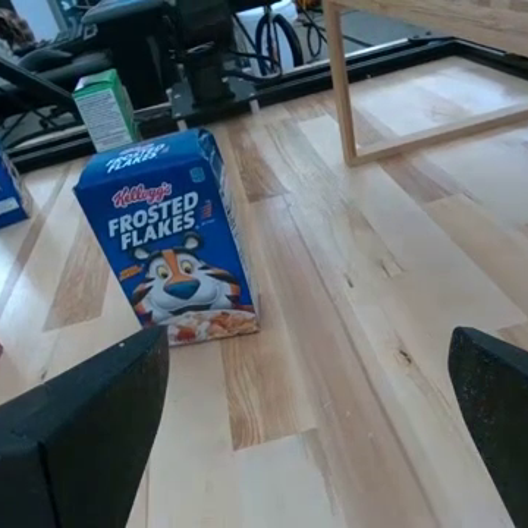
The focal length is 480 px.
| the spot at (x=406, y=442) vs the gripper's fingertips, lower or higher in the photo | Lower. |
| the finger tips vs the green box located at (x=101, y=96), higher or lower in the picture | Lower. |
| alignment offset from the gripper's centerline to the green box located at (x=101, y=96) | Left: 17.8 cm and up: 4.8 cm. |
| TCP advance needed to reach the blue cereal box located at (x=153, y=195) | 15.4 cm. |
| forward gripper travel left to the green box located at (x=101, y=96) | 40.9 cm. |
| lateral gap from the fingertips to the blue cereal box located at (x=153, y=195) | Left: 7.2 cm. |
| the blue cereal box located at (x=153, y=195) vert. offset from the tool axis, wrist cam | Up: 0.2 cm. |
